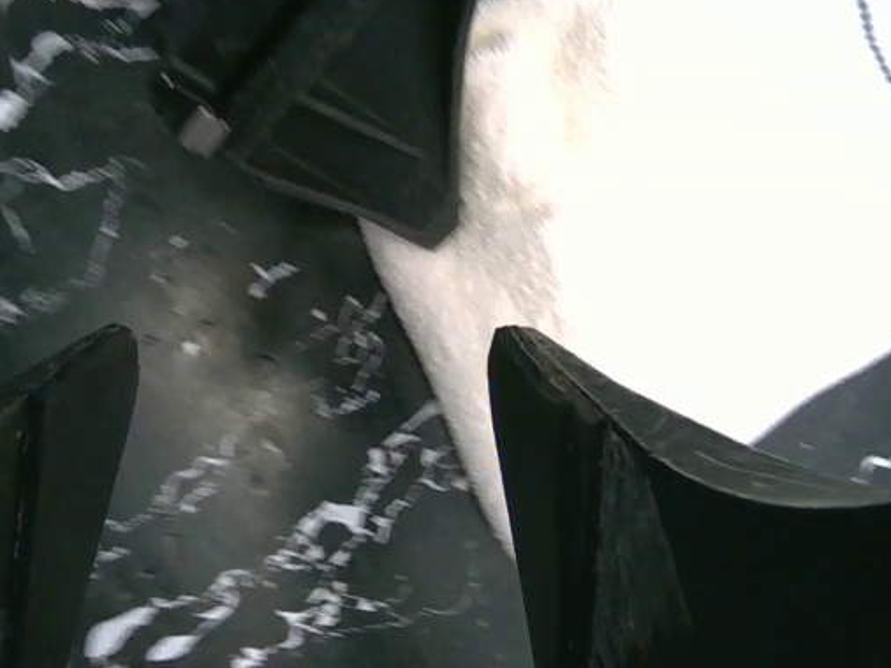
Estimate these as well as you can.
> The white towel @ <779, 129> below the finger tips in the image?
No.
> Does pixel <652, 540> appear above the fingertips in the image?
No.
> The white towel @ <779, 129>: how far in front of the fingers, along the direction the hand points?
The forward distance from the fingertips along the tool axis to the white towel @ <779, 129> is 90 millimetres.
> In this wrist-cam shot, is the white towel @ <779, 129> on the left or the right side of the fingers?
Aligning the TCP with the white towel @ <779, 129> requires a shift to the right.
